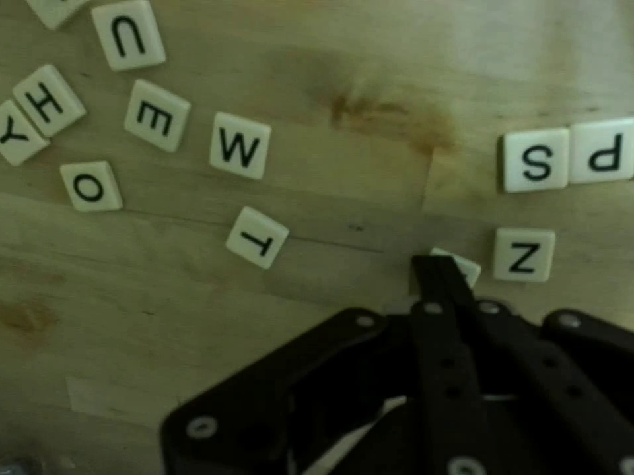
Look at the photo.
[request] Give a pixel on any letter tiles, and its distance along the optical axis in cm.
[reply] (605,151), 14.2 centimetres
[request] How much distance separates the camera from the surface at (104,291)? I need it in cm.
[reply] 21.2 centimetres
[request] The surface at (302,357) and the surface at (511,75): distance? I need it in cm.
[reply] 10.2 centimetres
